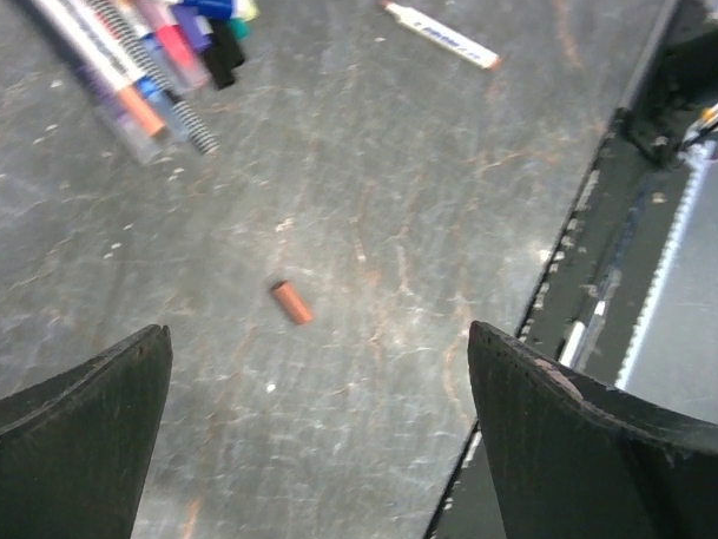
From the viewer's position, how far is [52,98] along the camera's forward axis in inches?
11.21

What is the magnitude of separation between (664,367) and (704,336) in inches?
2.74

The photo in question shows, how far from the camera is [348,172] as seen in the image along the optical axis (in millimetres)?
369

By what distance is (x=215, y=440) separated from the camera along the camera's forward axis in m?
0.314

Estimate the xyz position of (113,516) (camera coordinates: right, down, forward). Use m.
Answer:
(-0.052, 0.053, 0.105)

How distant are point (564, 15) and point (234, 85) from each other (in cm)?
32.7

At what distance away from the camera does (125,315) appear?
11.63 inches

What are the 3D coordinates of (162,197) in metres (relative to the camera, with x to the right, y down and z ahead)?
(-0.123, -0.045, 0.309)

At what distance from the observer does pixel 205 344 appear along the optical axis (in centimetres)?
31.5

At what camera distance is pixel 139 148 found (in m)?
0.299

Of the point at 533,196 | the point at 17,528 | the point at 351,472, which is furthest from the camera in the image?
the point at 533,196

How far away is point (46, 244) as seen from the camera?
27.9 cm

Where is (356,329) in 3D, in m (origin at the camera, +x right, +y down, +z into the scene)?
(-0.002, 0.043, 0.363)

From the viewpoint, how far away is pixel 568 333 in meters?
0.454

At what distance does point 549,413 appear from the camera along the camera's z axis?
9.7cm

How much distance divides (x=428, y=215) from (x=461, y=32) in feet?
0.519

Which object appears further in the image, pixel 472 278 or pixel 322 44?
pixel 472 278

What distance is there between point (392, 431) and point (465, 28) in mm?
326

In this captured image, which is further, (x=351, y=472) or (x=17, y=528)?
(x=351, y=472)

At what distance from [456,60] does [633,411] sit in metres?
0.386

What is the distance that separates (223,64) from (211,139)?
0.048m

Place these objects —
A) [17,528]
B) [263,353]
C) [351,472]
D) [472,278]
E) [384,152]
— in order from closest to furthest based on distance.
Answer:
[17,528] < [263,353] < [351,472] < [384,152] < [472,278]

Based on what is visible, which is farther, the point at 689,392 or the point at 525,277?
the point at 689,392
